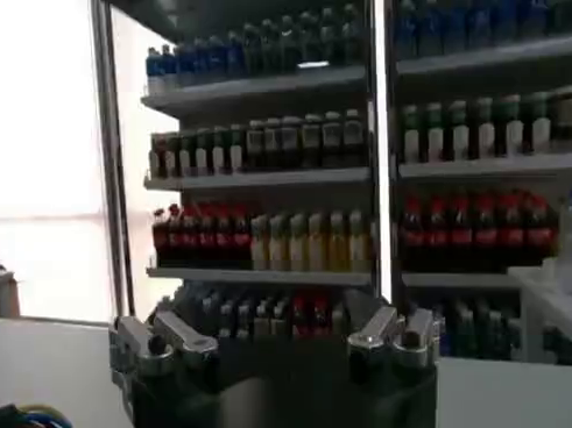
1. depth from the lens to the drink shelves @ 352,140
Approximately 1.36 meters.
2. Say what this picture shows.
It shows a robot gripper facing a display of bottled drinks beside a bright window area.
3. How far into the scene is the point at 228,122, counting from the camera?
Approximately 1.78 meters.
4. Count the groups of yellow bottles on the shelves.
There is one group of yellow bottles.
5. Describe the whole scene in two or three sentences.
Shelves stocked with bottled drinks fill most of the view, with blue, dark, red-labelled and yellow bottles lined up in rows. A bright, washed-out window area is on the left. A dark gripper with metallic grey parts reaches in from the bottom, in front of white surfaces.
